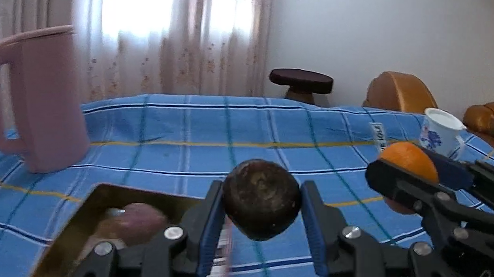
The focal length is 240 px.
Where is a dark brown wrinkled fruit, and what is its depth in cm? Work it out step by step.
Location: (262, 194)
Opposite edges: (233, 169), (289, 225)
Span in pixels = √((289 − 233)² + (225 − 169)²) = 79 px
Actual span ≈ 3.7 cm
Depth = focal length × actual span / span in pixels = 240 × 3.7 / 79 = 11.2 cm
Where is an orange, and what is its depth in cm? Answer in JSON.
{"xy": [404, 155], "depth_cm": 12.1}
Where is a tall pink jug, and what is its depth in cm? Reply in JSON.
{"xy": [60, 136], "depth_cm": 26.9}
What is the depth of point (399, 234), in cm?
23.8
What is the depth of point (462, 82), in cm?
195.6
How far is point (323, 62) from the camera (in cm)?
247.1
